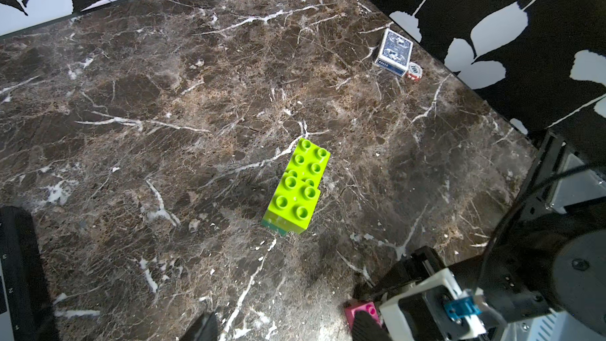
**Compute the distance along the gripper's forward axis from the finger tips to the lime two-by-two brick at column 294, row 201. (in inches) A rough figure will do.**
3 in

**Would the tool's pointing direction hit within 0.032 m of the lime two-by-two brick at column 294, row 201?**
yes

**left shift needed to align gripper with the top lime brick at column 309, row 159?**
no

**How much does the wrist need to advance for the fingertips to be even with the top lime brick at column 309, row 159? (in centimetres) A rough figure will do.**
13 cm

